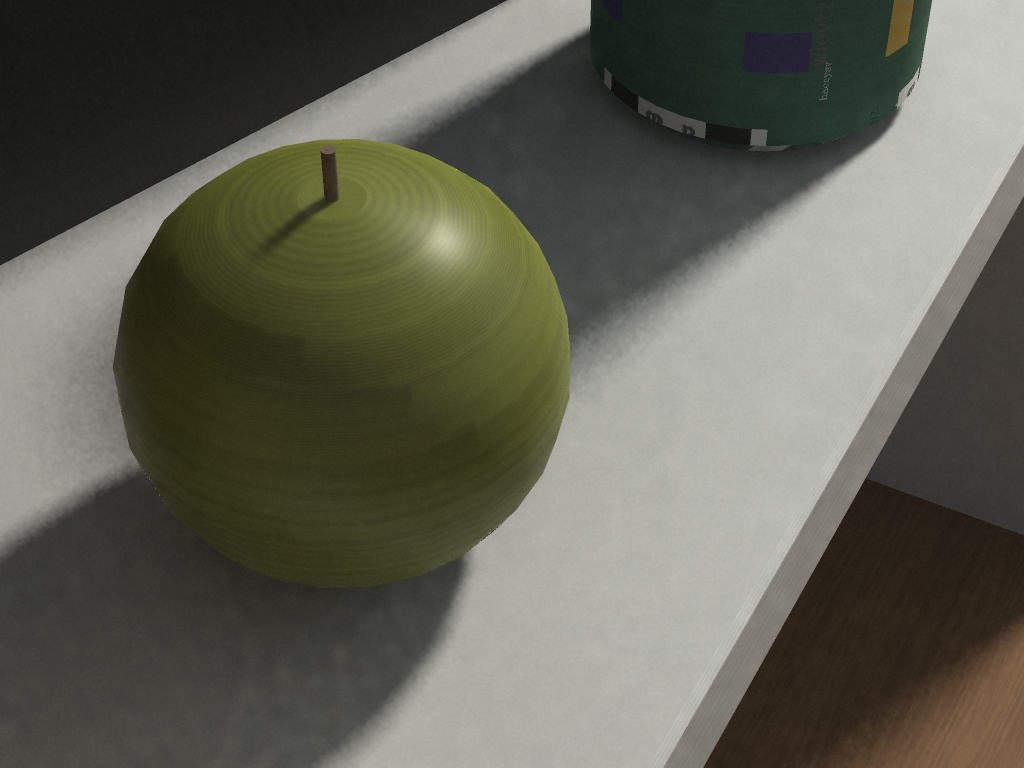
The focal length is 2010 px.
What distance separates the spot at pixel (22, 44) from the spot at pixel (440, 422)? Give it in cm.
15
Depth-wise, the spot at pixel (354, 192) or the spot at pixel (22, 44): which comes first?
spot at pixel (354, 192)
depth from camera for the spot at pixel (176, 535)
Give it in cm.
39
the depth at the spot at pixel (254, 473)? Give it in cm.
33
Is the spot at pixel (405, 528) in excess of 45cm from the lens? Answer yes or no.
no
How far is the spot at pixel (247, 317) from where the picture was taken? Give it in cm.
33
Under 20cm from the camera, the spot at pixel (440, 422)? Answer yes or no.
no
